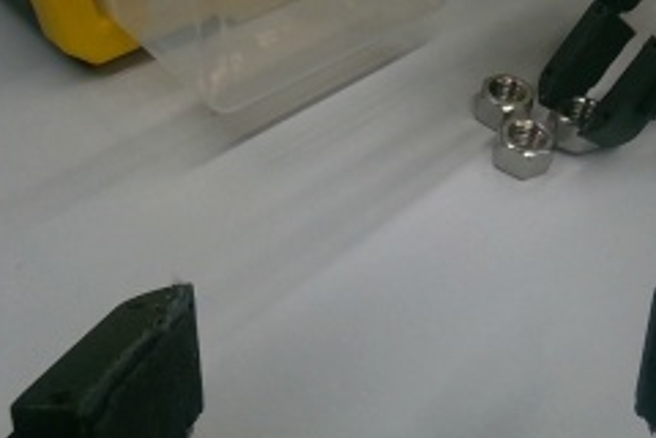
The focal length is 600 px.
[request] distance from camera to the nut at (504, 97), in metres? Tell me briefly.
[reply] The distance from the camera to the nut at (504, 97) is 0.245 metres.
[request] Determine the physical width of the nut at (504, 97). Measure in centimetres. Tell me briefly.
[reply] For the nut at (504, 97), the width is 2.0 centimetres.
